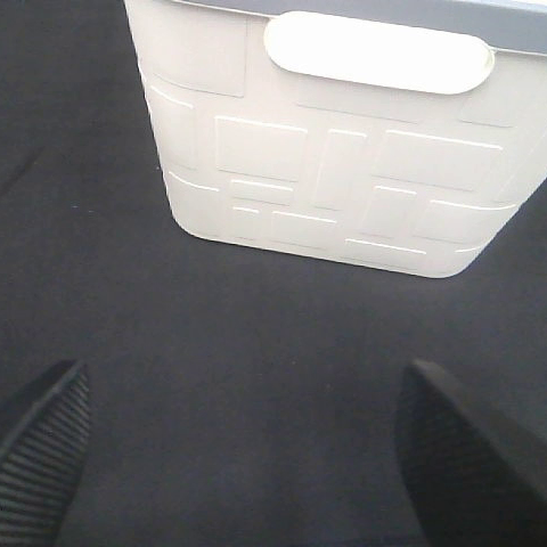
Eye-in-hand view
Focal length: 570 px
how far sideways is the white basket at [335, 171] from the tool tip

Right by 5.3cm.

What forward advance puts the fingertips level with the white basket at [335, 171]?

Approximately 19.7cm.

